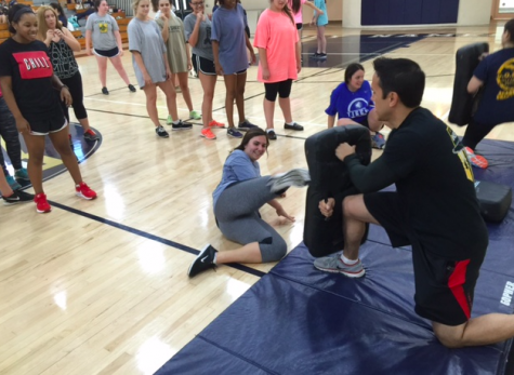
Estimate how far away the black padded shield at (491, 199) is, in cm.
286.1
